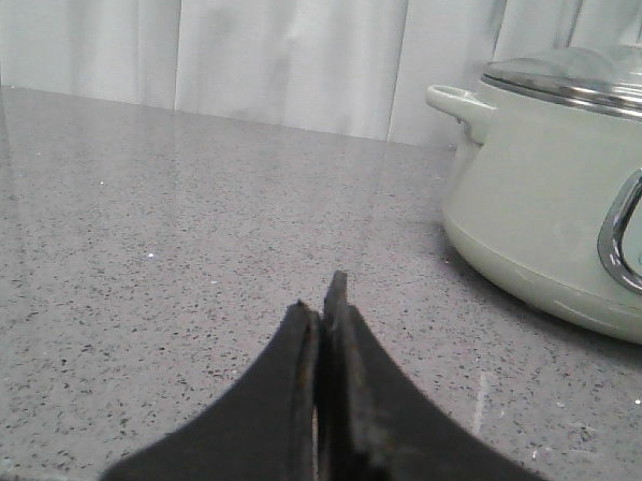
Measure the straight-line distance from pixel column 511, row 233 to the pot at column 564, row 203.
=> Approximately 3.7 cm.
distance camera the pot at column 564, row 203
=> Approximately 28.9 cm.
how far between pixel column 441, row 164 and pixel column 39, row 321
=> Approximately 52.4 cm.
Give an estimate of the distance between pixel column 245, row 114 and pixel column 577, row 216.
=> Approximately 56.5 cm.
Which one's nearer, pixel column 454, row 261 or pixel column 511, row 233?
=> Pixel column 511, row 233.
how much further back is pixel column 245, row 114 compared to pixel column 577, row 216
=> Approximately 47.7 cm.
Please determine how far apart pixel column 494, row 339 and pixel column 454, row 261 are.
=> Approximately 10.3 cm.
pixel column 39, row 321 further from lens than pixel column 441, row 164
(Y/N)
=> N.
